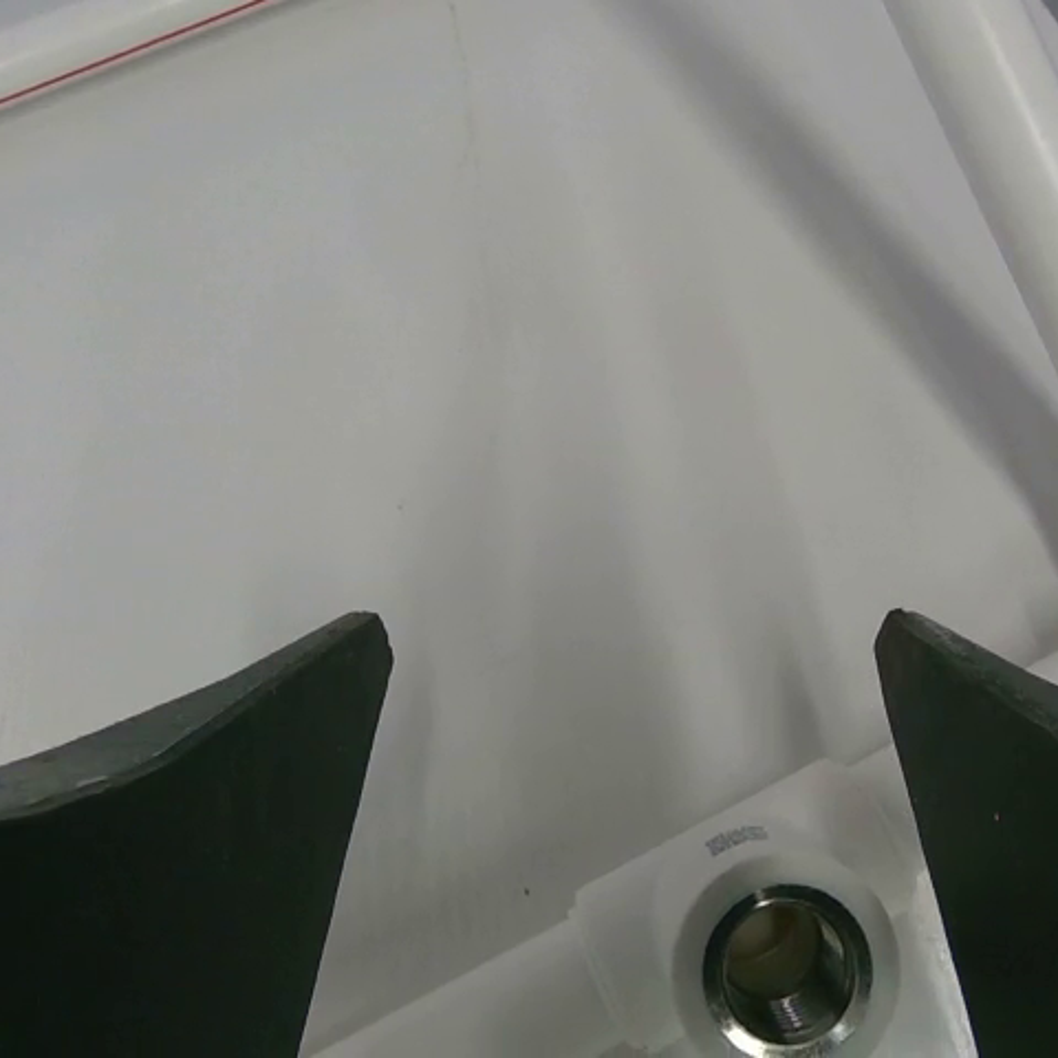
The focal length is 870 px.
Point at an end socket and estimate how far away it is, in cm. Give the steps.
Position in the image: (785, 962)
Opposite edges: (702, 970), (871, 970)
Span in pixels = 871 - 702 = 169 px
Physical span ≈ 2.8 cm
Depth = focal length × physical span / span in pixels = 870 × 2.8 / 169 = 14.4 cm
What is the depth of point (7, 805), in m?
0.068
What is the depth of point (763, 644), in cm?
21.9
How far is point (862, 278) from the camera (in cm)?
27.0
